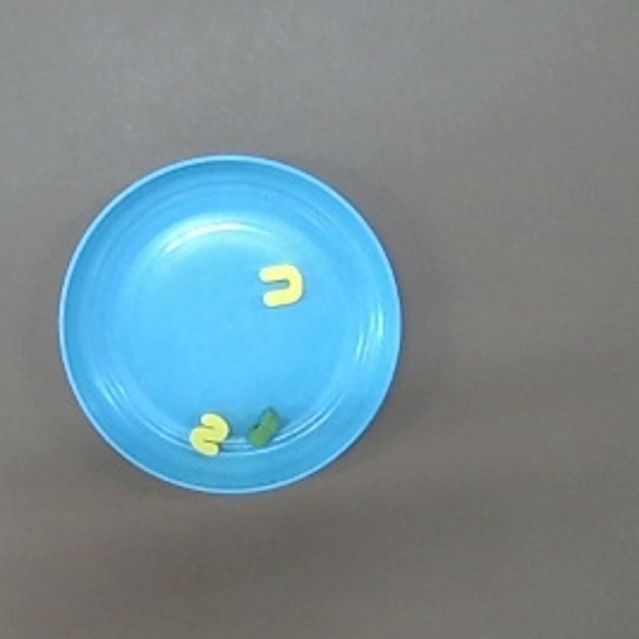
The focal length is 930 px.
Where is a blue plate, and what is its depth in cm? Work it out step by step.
Location: (173, 338)
Endpoints: (61, 324), (400, 324)
Size in the image = 400 − 61 = 339 px
Real size ≈ 19.7 cm
Depth = focal length × real size ÷ size in the image = 930 × 19.7 ÷ 339 = 54.0 cm
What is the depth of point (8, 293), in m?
0.561
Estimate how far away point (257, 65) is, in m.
0.538
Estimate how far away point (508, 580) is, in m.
0.586
